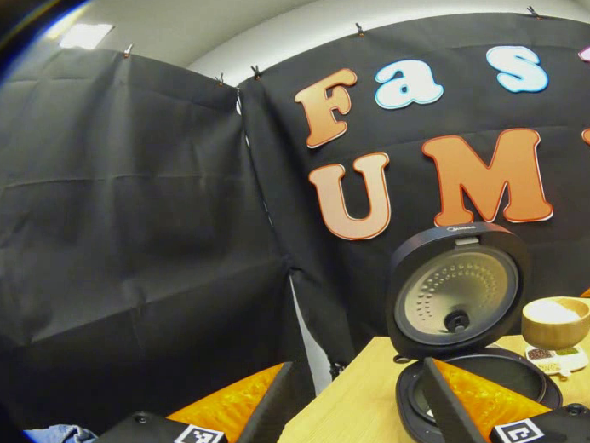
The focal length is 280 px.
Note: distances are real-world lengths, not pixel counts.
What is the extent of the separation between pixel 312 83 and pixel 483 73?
0.662m

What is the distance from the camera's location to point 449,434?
6.3 centimetres

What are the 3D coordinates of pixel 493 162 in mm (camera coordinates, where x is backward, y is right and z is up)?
(-593, 533, 208)

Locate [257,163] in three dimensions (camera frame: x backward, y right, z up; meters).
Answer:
(-1.163, -0.170, 0.289)

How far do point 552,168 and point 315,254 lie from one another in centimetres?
93.1

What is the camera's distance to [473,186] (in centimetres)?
63.5

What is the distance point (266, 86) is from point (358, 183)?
0.753 m

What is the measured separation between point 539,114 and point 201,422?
944 millimetres

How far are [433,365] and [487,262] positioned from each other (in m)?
0.269

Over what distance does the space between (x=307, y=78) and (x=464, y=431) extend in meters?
1.240

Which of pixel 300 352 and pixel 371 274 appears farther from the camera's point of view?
pixel 300 352

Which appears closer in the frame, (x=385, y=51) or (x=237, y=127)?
(x=385, y=51)

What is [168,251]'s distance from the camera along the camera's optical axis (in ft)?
2.343

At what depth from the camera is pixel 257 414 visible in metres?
0.083

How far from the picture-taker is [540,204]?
1.686ft

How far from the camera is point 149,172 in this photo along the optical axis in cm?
72.8

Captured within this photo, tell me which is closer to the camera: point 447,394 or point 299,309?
point 447,394

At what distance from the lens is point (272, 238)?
1134 mm

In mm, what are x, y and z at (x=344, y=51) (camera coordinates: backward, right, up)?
(-907, 153, 802)

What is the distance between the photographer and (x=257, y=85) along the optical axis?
1204 mm

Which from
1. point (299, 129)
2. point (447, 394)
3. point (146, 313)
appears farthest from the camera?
point (299, 129)

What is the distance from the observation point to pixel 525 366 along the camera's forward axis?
236 millimetres

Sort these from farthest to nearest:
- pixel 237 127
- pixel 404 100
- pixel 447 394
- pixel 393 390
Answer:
pixel 237 127 → pixel 404 100 → pixel 393 390 → pixel 447 394
